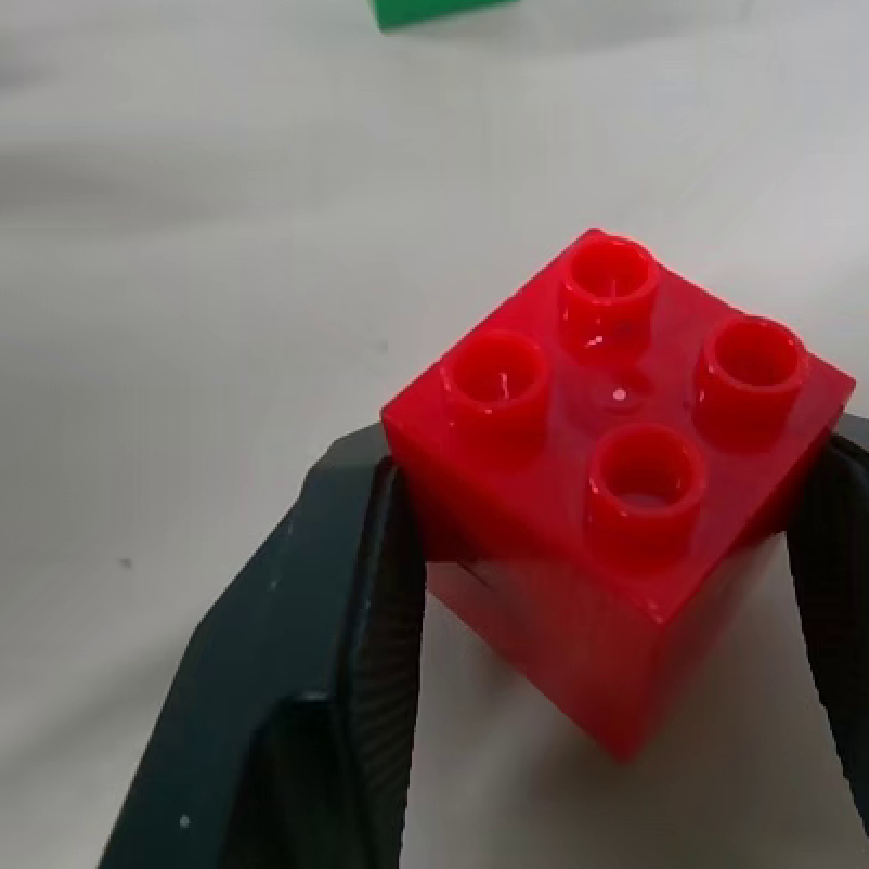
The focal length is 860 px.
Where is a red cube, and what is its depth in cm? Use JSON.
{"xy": [601, 456], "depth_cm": 7.2}
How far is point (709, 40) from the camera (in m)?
0.163
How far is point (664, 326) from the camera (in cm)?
8.8
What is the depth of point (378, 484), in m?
0.082
